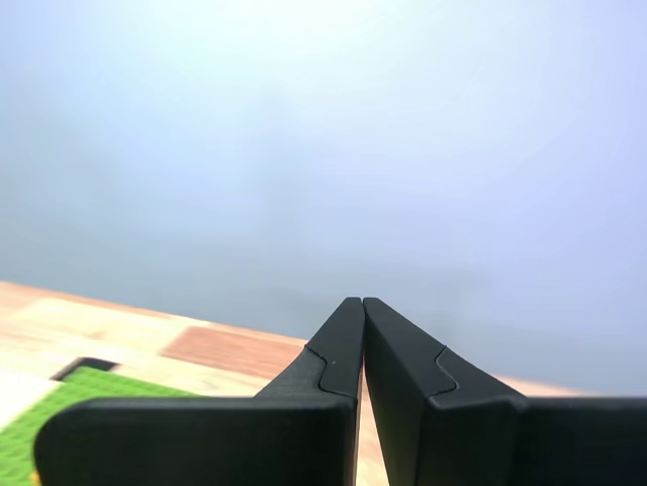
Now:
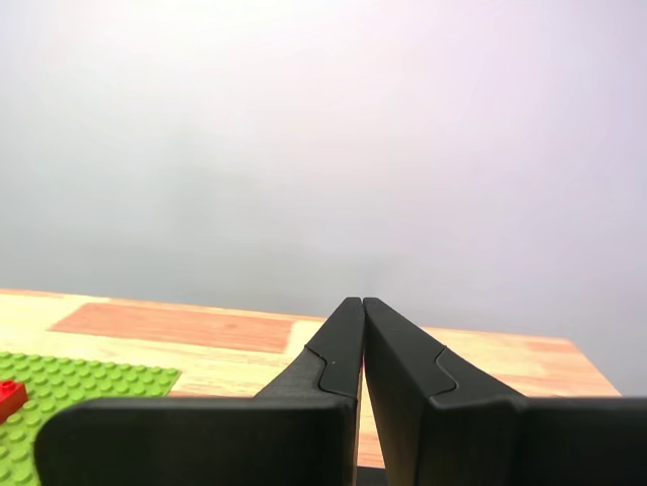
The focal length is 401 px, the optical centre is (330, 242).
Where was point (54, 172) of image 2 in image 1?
[159, 177]
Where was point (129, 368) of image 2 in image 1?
hidden
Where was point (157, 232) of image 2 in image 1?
[247, 236]
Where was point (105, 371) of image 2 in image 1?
hidden
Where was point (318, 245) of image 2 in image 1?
[403, 257]
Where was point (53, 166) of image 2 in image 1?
[159, 172]
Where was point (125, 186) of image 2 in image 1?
[221, 192]
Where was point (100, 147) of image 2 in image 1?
[199, 155]
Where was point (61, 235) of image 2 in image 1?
[164, 234]
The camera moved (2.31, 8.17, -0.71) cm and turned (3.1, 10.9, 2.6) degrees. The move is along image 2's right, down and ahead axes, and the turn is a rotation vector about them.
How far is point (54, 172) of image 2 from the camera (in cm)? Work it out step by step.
Same point in image 1: (159, 177)
Lens distortion: small
Corrected for the turn = (159, 177) rotated by (-3.1, -10.9, -2.6) degrees = (59, 204)
Shift in y = 204 - 172 = 32 px
Pixels from centre = 204 - 242 = -38 px
Depth = (focal length × move down - pixels from centre × move ahead) / shift = (401 × 8.17 - (-38) × (-0.71)) / 32 = (3276.17 - 26.98) / 32 = 3249.19 / 32 = 101.5 cm
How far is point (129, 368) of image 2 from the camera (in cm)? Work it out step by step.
Same point in image 1: hidden, so can't triangulate
Depth by eye ≈ 40.7 cm
